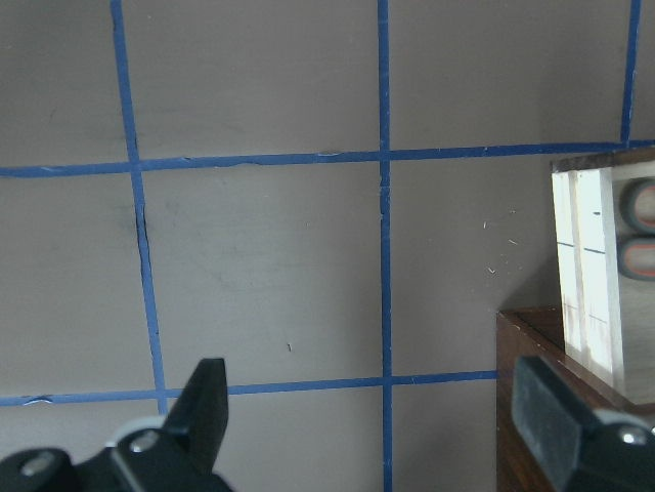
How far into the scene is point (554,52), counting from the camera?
45.0 cm
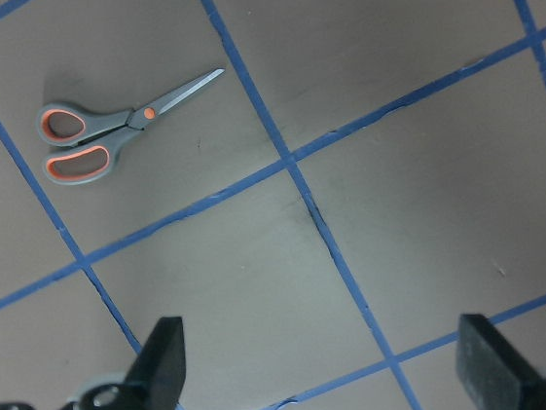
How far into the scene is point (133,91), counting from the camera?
42.7 cm
